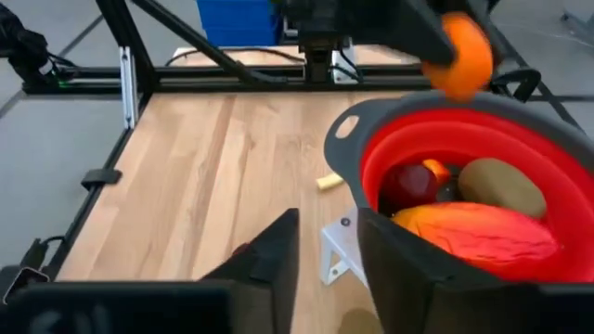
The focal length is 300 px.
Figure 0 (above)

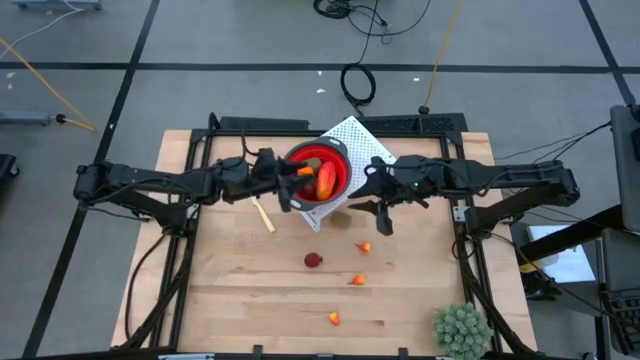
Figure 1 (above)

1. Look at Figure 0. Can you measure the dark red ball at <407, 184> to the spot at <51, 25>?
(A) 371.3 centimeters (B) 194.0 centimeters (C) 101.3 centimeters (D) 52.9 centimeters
A
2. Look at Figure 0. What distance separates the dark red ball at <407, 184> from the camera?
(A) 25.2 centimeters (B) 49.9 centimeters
A
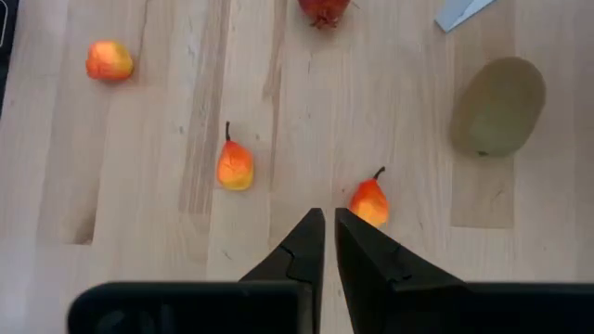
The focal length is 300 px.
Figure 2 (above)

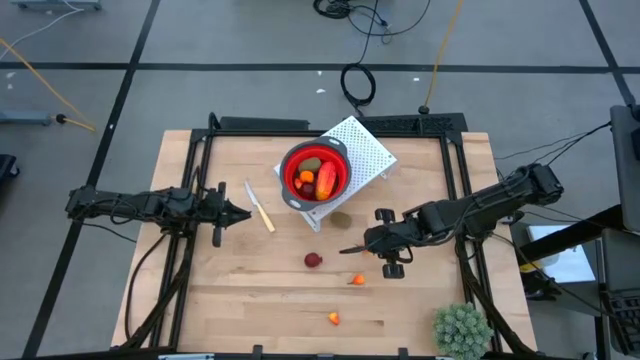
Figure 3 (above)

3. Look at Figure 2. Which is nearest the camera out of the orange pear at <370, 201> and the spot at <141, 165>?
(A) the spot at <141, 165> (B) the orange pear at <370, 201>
B
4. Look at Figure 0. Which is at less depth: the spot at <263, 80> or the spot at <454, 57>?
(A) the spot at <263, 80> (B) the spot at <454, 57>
B
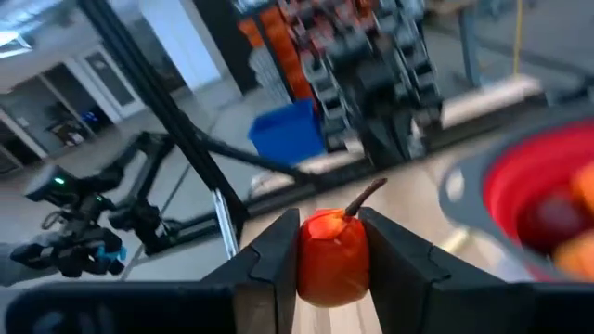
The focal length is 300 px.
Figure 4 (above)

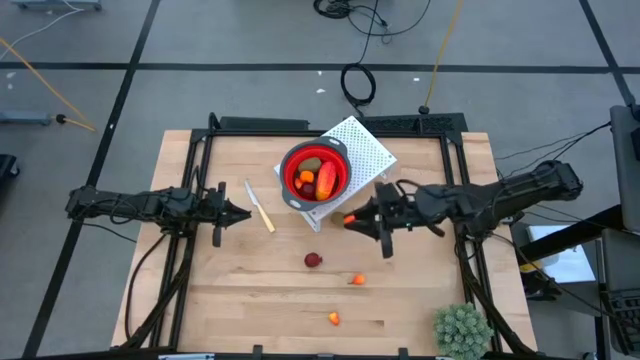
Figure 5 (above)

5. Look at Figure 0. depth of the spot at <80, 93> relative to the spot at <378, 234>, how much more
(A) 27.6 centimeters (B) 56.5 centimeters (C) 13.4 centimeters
B
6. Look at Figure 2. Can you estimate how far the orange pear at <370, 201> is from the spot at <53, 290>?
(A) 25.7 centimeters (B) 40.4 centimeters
A
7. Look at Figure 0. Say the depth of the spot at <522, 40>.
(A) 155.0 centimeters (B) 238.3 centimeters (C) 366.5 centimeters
B
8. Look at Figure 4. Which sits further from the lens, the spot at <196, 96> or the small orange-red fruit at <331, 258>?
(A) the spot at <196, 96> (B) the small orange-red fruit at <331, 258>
A
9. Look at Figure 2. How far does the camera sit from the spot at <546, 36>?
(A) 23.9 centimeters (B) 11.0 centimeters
A
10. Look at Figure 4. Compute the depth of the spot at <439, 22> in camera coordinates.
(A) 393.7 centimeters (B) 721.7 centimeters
A
